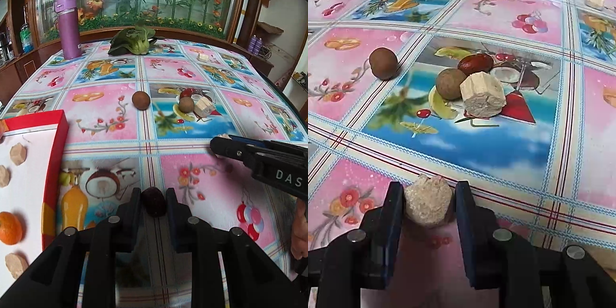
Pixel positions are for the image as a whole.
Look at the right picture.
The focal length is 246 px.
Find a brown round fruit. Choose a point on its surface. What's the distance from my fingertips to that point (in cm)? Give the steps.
Where the fingertips would meet: pixel (430, 192), depth ~ 12.9 cm
Brown round fruit: pixel (383, 63), depth ~ 18.7 cm
Forward = object depth - fingertip depth = 18.7 - 12.9 = 5.8 cm
Right of the fingertips ~ -3.7 cm
Down from the fingertips ~ -8.5 cm
Total distance = sqrt(forward**2 + right**2 + down**2) = sqrt(5.8**2 + (-3.7)**2 + (-8.5)**2) = 10.9 cm
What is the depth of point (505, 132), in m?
0.15
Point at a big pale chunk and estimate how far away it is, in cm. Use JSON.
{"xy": [483, 95], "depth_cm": 14.4}
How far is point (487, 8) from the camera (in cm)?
26.7
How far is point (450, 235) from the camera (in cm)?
11.5
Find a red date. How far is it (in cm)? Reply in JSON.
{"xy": [475, 63], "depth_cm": 17.8}
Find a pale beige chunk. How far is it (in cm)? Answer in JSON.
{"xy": [428, 205], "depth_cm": 11.2}
